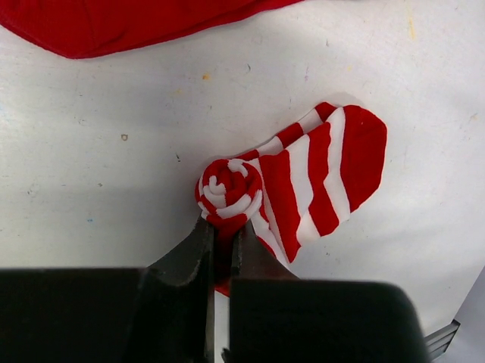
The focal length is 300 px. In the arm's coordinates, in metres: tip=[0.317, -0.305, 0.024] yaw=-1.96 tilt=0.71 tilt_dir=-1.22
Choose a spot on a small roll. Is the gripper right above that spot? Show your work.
Small roll: pixel (229, 193)
Spot straight below the gripper: (215, 206)
Offset right in the picture: about -0.007 m, ignoring height (the point only appears right of the landing spot because of the viewpoint)
Offset up in the picture: about 0.022 m
Picture right, in the arm's axes = (cos(yaw), sin(yaw)) = (cos(-1.96), sin(-1.96)) = (-0.379, -0.925)
Picture up, in the arm's axes = (-sin(yaw), cos(yaw)) = (0.925, -0.379)
Move = offset right * picture right + offset up * picture up = -0.007 * (-0.379, -0.925) + 0.022 * (0.925, -0.379) = (0.023, -0.002) m
Target = tip + move = (0.317, -0.305) + (0.023, -0.002) = (0.340, -0.307) m
Length of the move = sqrt(0.023^2 + (-0.002)^2) = 0.023 m
Lined up (within 0.02 m)? 0.023 >= 0.02, so no
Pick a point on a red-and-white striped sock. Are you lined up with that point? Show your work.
Red-and-white striped sock: pixel (319, 171)
Spot straight below the gripper: (215, 206)
Offset right in the picture: about 0.059 m
Offset up in the picture: about 0.014 m
Picture right, in the arm's axes = (cos(yaw), sin(yaw)) = (cos(-1.96), sin(-1.96)) = (-0.379, -0.925)
Picture up, in the arm's axes = (-sin(yaw), cos(yaw)) = (0.925, -0.379)
Move = offset right * picture right + offset up * picture up = 0.059 * (-0.379, -0.925) + 0.014 * (0.925, -0.379) = (-0.009, -0.060) m
Target = tip + move = (0.317, -0.305) + (-0.009, -0.060) = (0.308, -0.365) m
Length of the move = sqrt((-0.009)^2 + (-0.060)^2) = 0.061 m
Lined up (within 0.02 m)? 0.061 >= 0.02, so no
